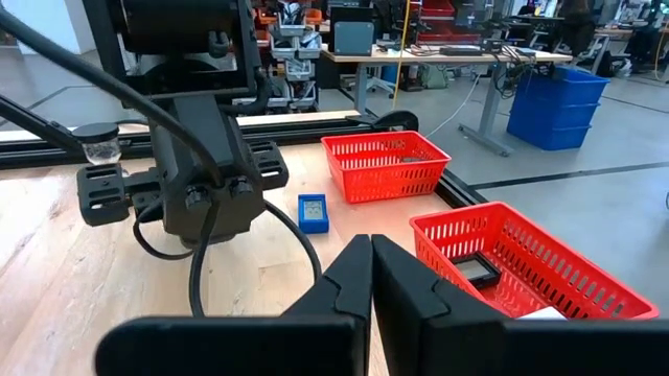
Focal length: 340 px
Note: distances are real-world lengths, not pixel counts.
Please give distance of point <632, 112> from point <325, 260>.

4.71 m

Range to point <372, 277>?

0.08 m

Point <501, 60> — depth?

2.19 m

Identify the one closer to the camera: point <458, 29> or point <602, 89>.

point <602, 89>

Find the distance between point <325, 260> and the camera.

0.35 m

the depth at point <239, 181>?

0.20 m

